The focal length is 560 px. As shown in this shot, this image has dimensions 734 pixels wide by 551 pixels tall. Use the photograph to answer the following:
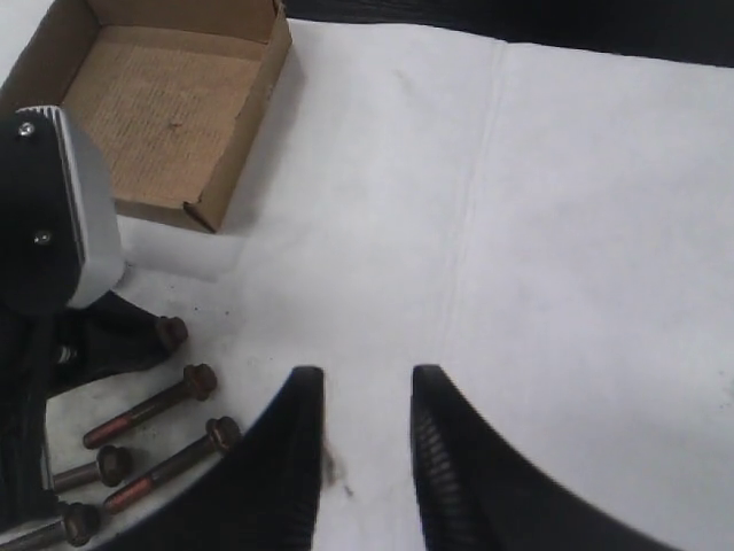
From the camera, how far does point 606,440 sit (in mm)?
271

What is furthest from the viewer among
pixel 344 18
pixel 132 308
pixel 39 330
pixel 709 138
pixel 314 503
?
pixel 344 18

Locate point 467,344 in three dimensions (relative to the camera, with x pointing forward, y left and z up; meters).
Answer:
(0.296, -0.052, -0.051)

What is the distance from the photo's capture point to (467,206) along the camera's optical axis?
1.067 ft

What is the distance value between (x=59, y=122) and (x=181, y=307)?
163 millimetres

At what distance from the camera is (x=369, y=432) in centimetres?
28.7

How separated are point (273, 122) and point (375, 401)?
189mm

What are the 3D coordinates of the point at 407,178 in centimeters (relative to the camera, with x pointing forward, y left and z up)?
(33.7, -2.4, 4.2)

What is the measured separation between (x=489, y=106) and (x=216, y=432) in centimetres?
24.3

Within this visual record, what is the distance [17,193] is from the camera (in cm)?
17.7

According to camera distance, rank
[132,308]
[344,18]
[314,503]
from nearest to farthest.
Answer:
[314,503]
[132,308]
[344,18]

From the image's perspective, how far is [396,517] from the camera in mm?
271

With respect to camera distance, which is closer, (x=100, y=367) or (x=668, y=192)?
(x=100, y=367)

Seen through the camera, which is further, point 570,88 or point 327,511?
point 570,88

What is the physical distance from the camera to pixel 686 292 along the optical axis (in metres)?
0.291

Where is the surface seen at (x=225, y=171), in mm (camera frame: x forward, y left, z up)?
(331, 84, 45)

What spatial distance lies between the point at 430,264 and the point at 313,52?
0.565 ft

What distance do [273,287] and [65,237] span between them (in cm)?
15.7

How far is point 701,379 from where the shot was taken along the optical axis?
275 millimetres

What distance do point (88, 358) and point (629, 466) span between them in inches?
9.83

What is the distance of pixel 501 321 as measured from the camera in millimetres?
298

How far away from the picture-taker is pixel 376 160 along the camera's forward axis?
0.344 m

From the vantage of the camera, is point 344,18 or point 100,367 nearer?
point 100,367
